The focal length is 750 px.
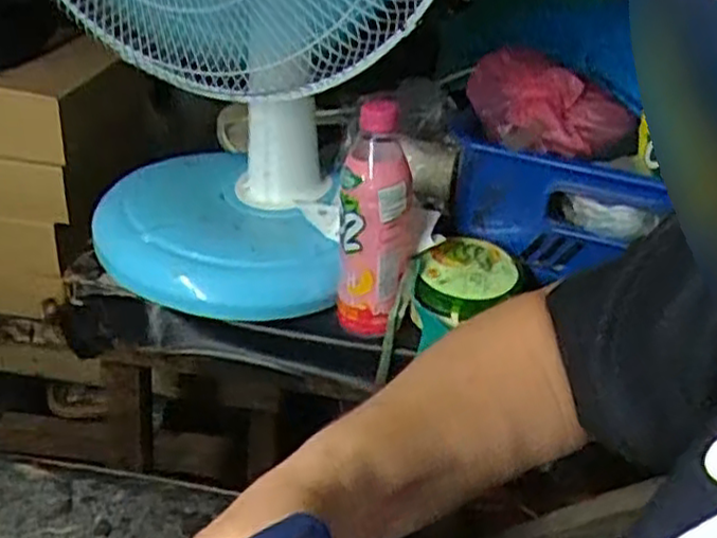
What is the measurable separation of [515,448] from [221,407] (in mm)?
707

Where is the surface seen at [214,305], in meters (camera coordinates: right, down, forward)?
(-0.132, 0.033, 0.691)

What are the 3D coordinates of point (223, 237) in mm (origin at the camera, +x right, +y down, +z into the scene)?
(-131, -30, 735)

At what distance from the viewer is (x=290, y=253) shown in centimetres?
71.9

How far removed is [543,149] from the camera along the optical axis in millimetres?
686

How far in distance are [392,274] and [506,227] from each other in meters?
0.13

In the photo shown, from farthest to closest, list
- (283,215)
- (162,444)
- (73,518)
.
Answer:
1. (162,444)
2. (283,215)
3. (73,518)

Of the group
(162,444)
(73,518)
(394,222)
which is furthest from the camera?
(162,444)

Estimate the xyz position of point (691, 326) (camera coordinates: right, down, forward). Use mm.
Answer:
(118, 21, 268)

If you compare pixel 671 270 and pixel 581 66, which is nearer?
pixel 671 270

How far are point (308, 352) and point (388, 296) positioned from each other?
0.309 feet

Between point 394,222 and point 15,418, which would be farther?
point 15,418

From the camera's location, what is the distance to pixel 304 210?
772mm

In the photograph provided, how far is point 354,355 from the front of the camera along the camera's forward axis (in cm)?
69.8

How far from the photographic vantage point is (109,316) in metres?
0.73

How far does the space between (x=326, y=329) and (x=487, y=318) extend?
0.33 metres

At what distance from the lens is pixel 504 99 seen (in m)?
0.73

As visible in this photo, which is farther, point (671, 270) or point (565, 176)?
point (565, 176)

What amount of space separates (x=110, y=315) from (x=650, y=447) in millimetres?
562

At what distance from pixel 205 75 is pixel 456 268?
0.27m

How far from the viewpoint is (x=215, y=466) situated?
1.11 meters

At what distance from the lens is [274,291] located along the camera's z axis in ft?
2.29

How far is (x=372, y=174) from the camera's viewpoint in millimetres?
613
